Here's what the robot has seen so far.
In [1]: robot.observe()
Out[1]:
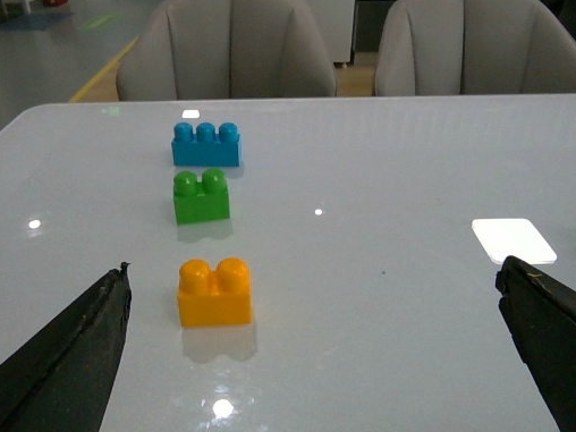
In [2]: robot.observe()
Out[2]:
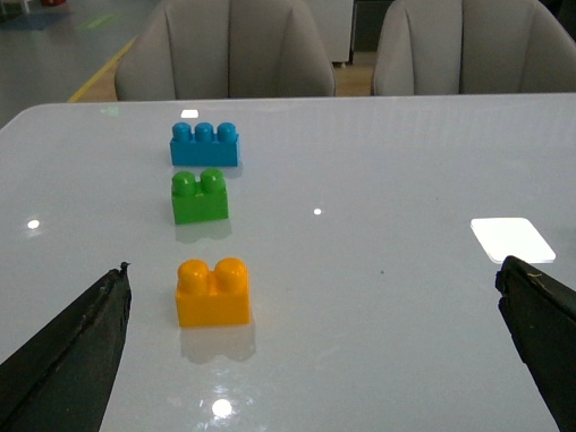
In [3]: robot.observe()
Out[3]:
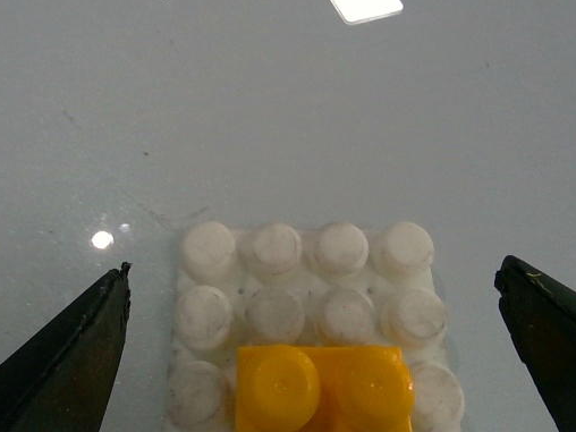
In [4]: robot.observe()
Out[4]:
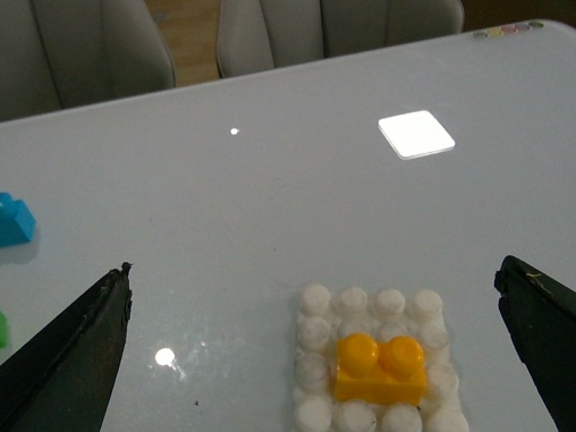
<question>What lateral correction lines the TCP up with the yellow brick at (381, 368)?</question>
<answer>76 millimetres to the right</answer>
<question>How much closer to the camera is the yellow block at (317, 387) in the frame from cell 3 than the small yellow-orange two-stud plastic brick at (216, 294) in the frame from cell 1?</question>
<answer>232 millimetres</answer>
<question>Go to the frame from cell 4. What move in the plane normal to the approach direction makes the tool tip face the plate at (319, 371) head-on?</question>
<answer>36 millimetres to the right / 239 millimetres down</answer>
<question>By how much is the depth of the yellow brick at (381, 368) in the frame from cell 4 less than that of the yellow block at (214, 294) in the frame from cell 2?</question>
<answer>63 millimetres</answer>
